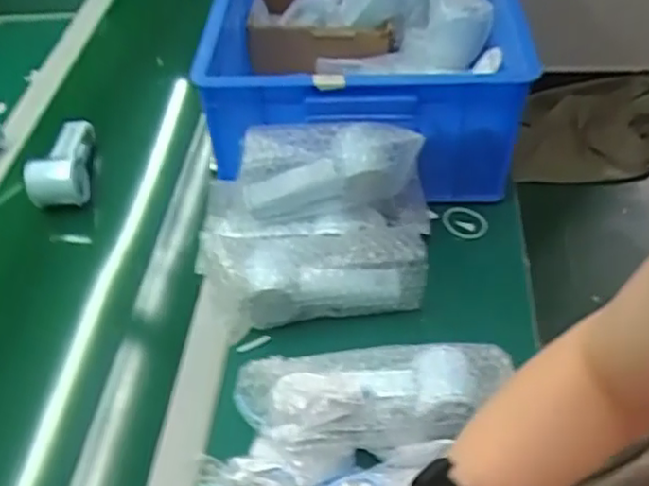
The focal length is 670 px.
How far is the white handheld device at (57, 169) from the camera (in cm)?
83.1
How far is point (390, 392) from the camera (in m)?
0.54
